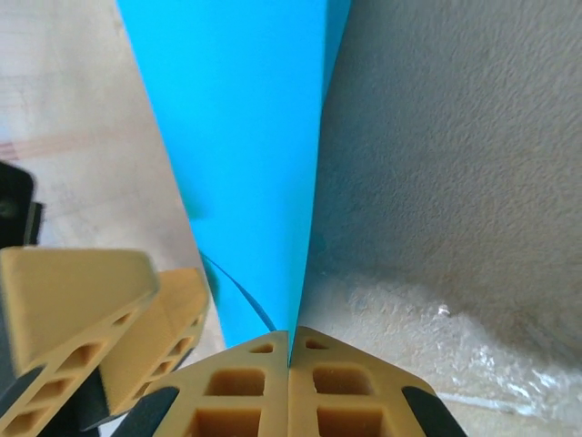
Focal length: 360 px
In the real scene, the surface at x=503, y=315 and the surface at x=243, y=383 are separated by 60 mm, point to point.
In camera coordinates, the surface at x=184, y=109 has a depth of 144 mm.
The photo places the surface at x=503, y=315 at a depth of 81 mm.
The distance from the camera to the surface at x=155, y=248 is 233 mm.
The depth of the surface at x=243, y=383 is 73 mm.
